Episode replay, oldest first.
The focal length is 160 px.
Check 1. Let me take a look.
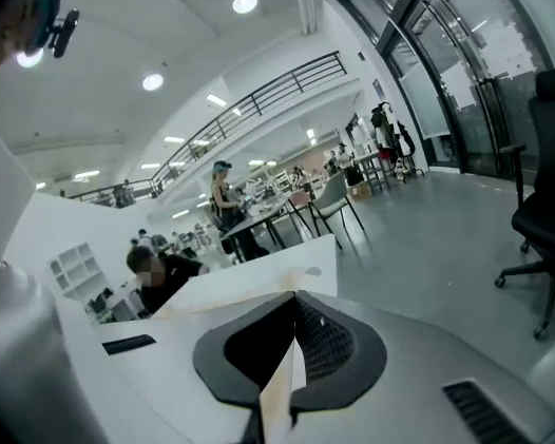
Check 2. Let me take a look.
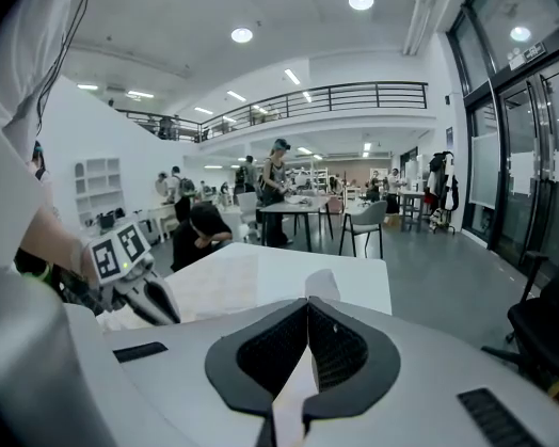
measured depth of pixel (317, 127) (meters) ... 3.99
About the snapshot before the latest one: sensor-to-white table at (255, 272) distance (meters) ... 0.47
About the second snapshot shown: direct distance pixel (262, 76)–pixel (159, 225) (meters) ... 5.99
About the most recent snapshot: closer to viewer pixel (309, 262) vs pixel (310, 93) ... pixel (309, 262)
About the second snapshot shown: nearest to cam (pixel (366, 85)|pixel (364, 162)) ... pixel (366, 85)
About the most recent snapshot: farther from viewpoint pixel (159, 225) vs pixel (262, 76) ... pixel (262, 76)
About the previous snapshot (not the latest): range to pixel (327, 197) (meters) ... 1.63
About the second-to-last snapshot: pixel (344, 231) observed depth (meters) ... 2.19
